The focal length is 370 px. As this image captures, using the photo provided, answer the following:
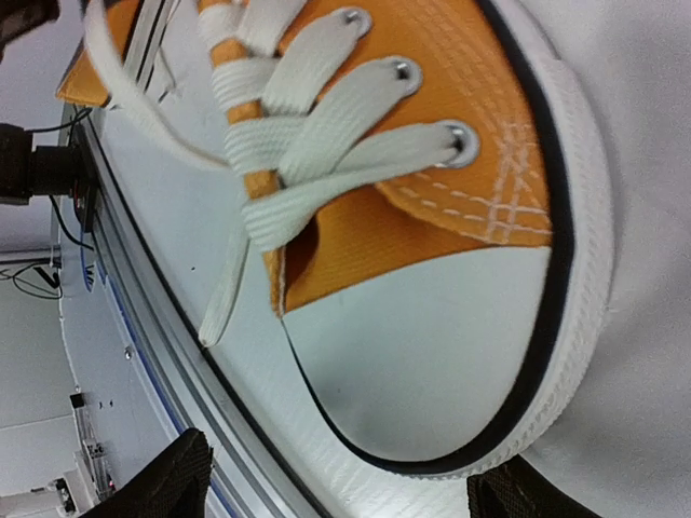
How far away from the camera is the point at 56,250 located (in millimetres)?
572

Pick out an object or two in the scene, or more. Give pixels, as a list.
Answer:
- white toe cap (432, 357)

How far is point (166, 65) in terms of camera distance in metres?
0.23

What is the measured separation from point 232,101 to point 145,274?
0.684ft

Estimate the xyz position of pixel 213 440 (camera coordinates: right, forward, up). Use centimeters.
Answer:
(-7.0, 18.5, -10.2)

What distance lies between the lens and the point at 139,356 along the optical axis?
248 mm

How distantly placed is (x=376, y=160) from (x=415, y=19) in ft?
0.10

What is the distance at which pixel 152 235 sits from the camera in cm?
25.0

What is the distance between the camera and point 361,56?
65 mm

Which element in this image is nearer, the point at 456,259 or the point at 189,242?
the point at 456,259

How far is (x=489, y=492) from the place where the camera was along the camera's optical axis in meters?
0.08

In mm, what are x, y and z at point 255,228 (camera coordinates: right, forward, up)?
(-18, 78, 7)

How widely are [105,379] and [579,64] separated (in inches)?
19.74

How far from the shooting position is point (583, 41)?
0.227ft

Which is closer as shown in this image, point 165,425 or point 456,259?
point 456,259

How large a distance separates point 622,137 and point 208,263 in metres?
0.19

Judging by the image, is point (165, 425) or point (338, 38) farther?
point (165, 425)

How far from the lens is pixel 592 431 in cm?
7.5
